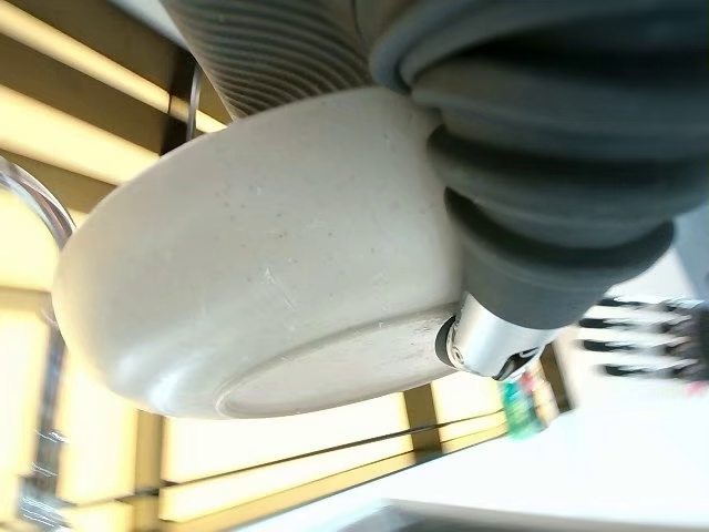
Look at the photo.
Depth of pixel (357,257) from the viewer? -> Roughly 0.096 m.
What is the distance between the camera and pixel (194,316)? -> Roughly 0.101 m.
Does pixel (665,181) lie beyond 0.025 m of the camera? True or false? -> True.
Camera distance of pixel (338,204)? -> Roughly 0.091 m.
